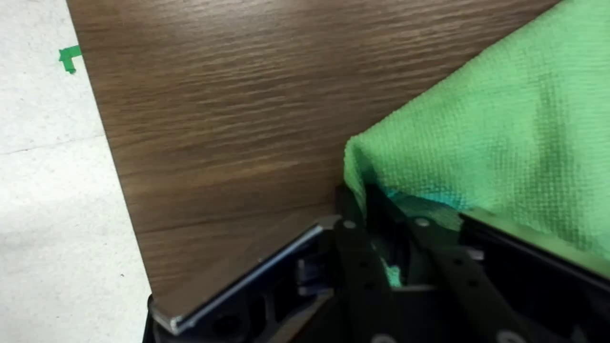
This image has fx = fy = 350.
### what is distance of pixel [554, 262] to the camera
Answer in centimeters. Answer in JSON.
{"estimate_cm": 10.3}

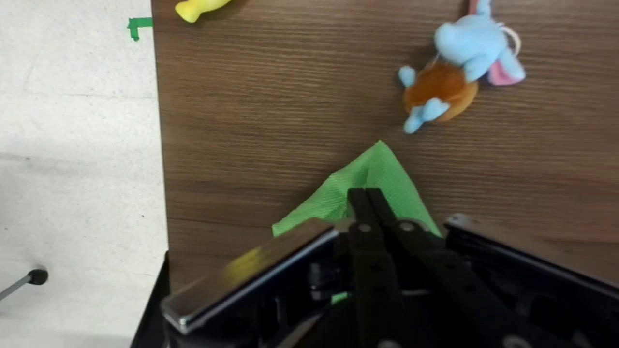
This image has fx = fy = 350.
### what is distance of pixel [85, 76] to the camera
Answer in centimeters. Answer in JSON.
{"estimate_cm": 105.4}

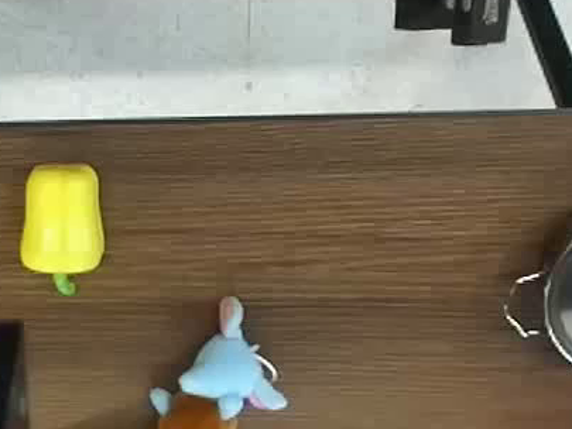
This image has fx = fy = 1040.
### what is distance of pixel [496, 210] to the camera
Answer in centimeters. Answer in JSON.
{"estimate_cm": 60.7}

